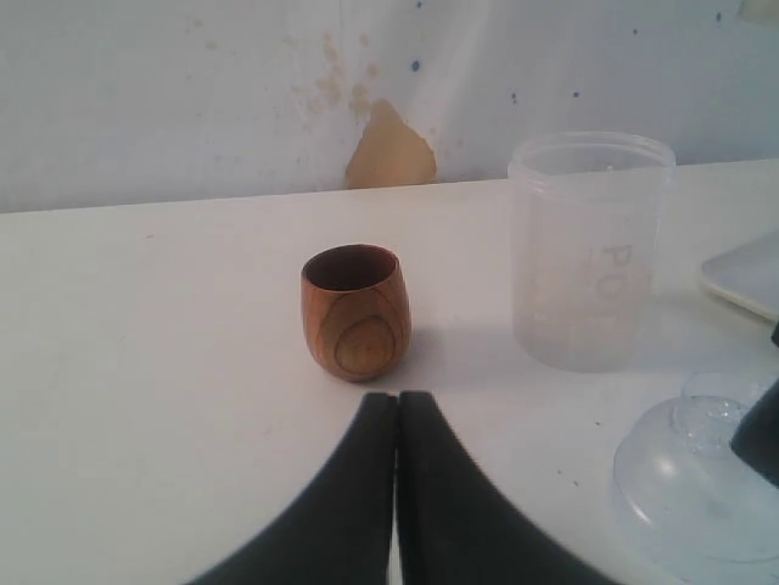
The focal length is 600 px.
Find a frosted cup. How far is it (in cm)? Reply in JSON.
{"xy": [588, 250], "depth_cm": 36.0}
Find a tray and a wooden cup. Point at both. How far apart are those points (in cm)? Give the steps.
Tray: at (744, 271), depth ≈ 48.4 cm
Wooden cup: at (354, 311), depth ≈ 37.2 cm
Offset across the image ≈ 30.6 cm
Depth offset = 48.4 - 37.2 = 11.2 cm
Distance = √(offset across the image² + depth offset²) = √(30.6² + 11.2²) = 32.6 cm
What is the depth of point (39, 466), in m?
0.361
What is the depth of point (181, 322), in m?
0.489
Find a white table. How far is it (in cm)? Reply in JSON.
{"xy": [147, 366], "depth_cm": 44.0}
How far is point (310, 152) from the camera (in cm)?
71.7
